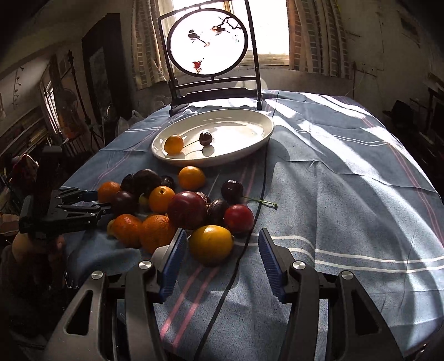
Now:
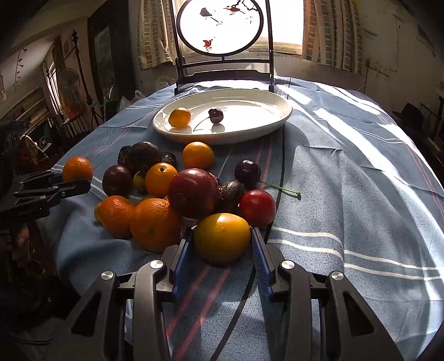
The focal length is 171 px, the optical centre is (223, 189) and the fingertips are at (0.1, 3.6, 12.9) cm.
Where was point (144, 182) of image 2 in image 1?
[148, 202]
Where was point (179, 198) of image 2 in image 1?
[176, 214]
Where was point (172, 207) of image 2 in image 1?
[171, 221]
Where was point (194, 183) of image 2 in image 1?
[186, 203]
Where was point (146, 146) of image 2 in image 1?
[147, 173]
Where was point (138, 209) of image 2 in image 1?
[145, 224]
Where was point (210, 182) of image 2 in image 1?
[199, 202]
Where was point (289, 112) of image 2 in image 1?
[271, 130]
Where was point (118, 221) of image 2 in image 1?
[129, 234]
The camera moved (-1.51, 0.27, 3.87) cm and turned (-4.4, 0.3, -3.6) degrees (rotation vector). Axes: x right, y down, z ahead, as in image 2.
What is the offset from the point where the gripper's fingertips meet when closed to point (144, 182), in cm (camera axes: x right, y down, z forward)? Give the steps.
Match in image 1: (148, 202)
Lens distortion: small
Without the rotation = (148, 202) rotated by (4.4, -0.3, 3.6) degrees = (147, 184)
Parallax in x = 147 - 144 = 3 px, too small to triangulate
Depth by eye ≈ 17.2 cm
Right of the camera ≈ -8.6 cm
Down from the camera ≈ -0.8 cm
Offset = (right, down, depth) - fingertips = (-8.6, -0.8, 17.2) - (0.1, 3.6, 12.9) = (-8.7, -4.4, 4.3) cm
Is that point where the fingertips would close? no
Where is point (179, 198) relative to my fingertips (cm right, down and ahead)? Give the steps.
Match in image 1: (176, 214)
Lens distortion: small
Without the rotation = (176, 214) rotated by (4.4, -0.3, 3.6) degrees = (174, 198)
Parallax in x = 174 - 179 = -5 px, too small to triangulate
Depth by eye ≈ 11.6 cm
Right of the camera = (x - centre x) * depth / focal length = (179 - 223) * 11.6 / 171 = -3.0 cm
Down from the camera = (y - centre y) * depth / focal length = (198 - 189) * 11.6 / 171 = 0.6 cm
Offset = (right, down, depth) - fingertips = (-3.0, 0.6, 11.6) - (0.1, 3.6, 12.9) = (-3.1, -3.0, -1.3) cm
Is that point where the fingertips would close? no
